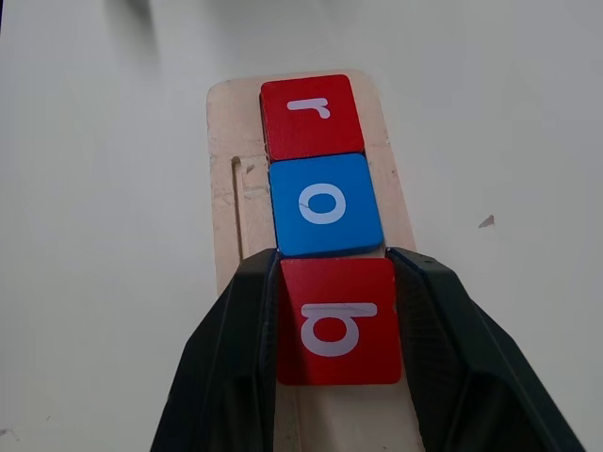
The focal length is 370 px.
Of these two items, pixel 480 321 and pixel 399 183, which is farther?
pixel 399 183

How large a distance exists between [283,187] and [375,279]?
35 millimetres

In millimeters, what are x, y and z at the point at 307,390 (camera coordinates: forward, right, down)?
(92, 3, 41)

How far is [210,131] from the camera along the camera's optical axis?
0.111 m

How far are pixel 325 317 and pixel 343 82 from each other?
0.233 ft

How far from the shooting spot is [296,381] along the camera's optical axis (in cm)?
8.5

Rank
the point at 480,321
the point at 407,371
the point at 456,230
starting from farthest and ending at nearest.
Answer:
the point at 456,230 > the point at 407,371 > the point at 480,321

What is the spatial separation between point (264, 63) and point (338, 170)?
53 millimetres

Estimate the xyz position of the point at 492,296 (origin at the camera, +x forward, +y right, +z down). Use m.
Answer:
(0.106, 0.056, 0.020)

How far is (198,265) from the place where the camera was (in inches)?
4.14

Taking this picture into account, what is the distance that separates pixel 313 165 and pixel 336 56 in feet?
0.167

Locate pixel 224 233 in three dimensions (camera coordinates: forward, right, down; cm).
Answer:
(10.2, -2.0, 0.2)

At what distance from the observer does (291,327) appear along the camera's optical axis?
0.086 metres

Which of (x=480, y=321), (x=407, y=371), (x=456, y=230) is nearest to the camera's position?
(x=480, y=321)

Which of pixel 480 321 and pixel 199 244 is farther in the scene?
pixel 199 244

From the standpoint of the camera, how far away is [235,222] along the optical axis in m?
0.102

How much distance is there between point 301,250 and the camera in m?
0.096

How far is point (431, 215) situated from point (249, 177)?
0.183 feet

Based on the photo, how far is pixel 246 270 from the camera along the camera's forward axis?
0.272 ft

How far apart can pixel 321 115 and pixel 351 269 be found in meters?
0.048

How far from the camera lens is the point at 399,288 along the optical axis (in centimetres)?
8.7

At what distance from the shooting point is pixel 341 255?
0.321 feet

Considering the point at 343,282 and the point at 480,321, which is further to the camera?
the point at 343,282
